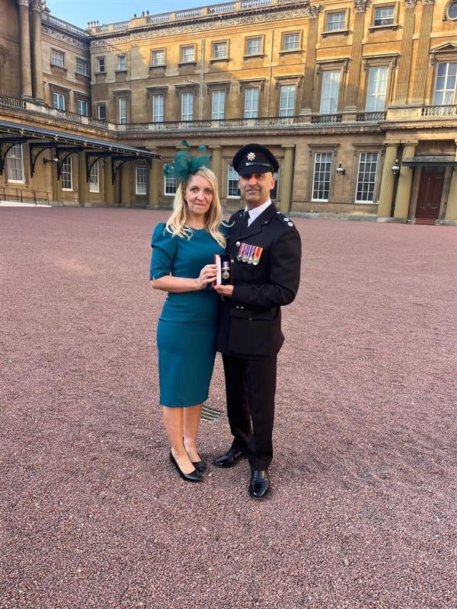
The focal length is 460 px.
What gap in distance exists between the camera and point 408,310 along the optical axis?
266 inches

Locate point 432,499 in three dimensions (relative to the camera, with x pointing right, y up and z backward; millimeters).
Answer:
(1161, -1113, -2617)

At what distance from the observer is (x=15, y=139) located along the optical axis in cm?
2627

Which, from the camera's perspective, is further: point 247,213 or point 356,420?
point 356,420

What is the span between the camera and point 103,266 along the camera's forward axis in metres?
8.97

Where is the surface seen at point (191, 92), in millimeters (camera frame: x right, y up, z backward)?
(-3046, 17489, -37875)

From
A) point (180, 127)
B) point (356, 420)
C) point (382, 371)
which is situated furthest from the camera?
point (180, 127)

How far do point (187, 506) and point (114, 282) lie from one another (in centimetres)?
562

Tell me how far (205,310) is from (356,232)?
61.4 ft

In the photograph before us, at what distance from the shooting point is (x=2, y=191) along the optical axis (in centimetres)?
2886

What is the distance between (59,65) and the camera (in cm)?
3831

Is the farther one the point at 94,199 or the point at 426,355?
the point at 94,199

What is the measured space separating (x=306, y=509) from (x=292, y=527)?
0.18 metres

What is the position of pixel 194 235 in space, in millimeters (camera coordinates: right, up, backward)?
(-187, 380, -2529)

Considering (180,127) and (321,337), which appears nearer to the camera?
(321,337)

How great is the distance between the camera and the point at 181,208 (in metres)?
2.52

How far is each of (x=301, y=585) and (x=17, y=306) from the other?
531cm

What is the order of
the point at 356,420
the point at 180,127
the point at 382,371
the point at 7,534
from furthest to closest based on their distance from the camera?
the point at 180,127 > the point at 382,371 > the point at 356,420 > the point at 7,534

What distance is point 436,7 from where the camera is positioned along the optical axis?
28062 millimetres

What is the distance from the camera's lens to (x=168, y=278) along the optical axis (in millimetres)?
2475

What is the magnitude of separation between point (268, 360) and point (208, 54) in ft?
130

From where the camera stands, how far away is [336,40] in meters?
31.6

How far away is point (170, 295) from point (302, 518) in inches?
54.6
